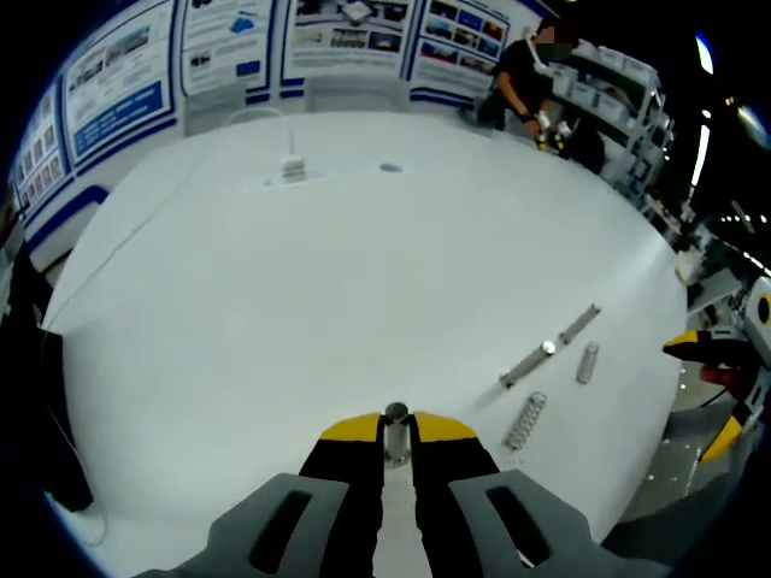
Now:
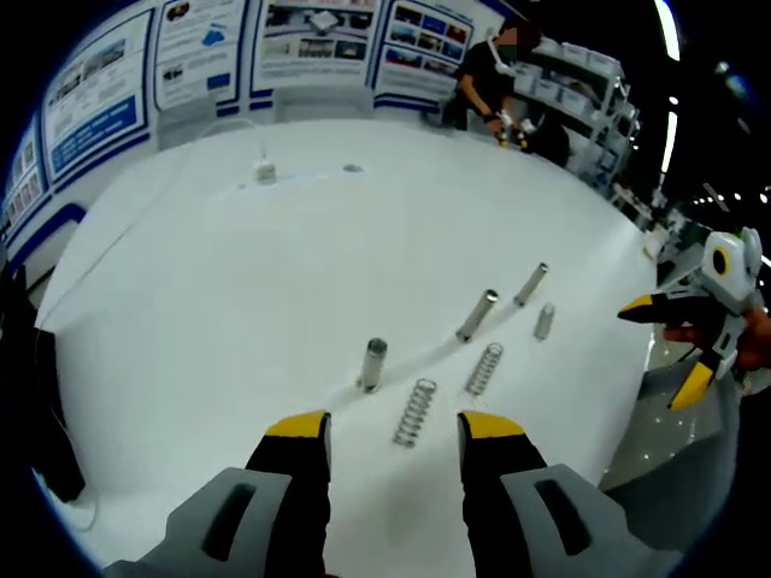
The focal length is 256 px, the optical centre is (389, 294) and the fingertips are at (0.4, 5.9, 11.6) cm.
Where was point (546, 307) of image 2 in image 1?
[589, 346]
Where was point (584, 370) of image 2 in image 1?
[619, 415]
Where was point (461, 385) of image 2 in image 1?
[501, 439]
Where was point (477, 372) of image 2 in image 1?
[518, 424]
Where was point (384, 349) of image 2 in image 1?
[406, 416]
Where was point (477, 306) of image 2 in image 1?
[529, 356]
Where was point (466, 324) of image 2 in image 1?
[513, 372]
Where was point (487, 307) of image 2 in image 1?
[540, 359]
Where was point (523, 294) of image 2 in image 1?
[569, 332]
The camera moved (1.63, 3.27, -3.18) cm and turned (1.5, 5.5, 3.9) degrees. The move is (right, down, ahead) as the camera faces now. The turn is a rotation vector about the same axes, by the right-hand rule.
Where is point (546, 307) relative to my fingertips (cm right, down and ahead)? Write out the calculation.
In image 1: (589, 346)
Lens distortion: too large to triangulate
Depth by eye: about 26.6 cm
Right of the camera: about 18.9 cm
Down from the camera: about 1.6 cm
From the fingertips = (right, down, depth) - fingertips = (18.9, 1.6, 26.6) - (0.4, 5.9, 11.6) = (18.5, -4.3, 15.0) cm
Between the fingers? no
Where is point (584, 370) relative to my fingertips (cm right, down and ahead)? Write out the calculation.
In image 1: (619, 415)
Lens distortion: too large to triangulate
Depth by eye: about 22.1 cm
Right of the camera: about 22.5 cm
Down from the camera: about 8.7 cm
From the fingertips = (right, down, depth) - fingertips = (22.5, 8.7, 22.1) - (0.4, 5.9, 11.6) = (22.1, 2.8, 10.5) cm
Between the fingers? no
